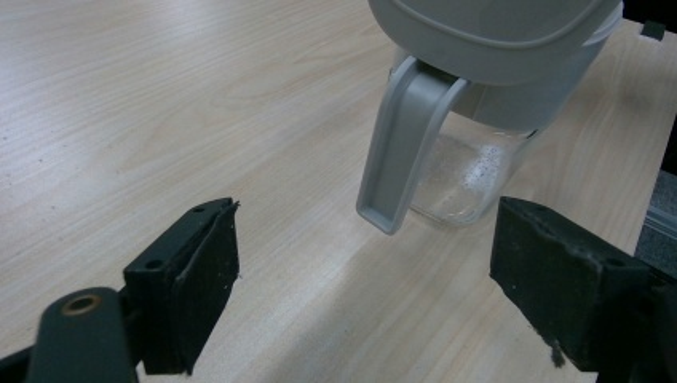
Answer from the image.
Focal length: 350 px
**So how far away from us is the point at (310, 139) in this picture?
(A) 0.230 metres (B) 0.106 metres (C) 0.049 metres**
(A) 0.230 metres

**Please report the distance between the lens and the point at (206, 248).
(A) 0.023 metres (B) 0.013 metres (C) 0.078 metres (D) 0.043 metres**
(C) 0.078 metres

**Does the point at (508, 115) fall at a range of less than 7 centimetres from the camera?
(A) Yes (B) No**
(B) No

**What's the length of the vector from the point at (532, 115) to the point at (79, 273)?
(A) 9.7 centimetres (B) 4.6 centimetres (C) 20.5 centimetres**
(C) 20.5 centimetres

